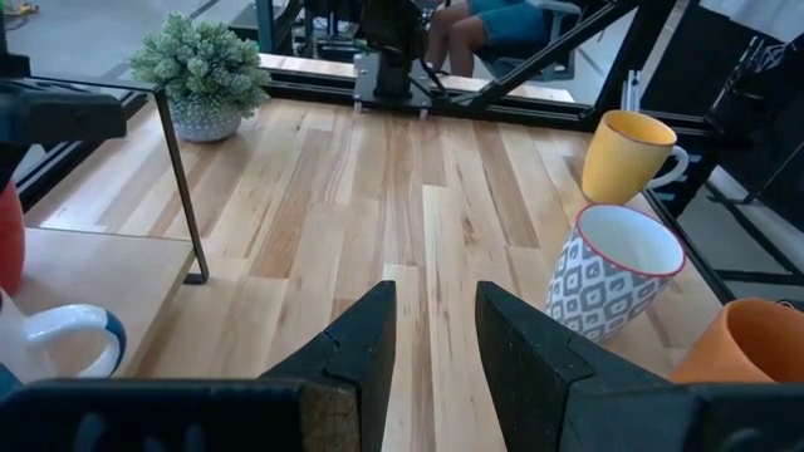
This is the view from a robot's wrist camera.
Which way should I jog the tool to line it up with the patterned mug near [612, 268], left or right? Right.
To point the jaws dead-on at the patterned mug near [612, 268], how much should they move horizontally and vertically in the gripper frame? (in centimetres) 14.2 cm to the right / 7.4 cm down.
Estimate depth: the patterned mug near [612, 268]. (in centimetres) 29.9 cm.
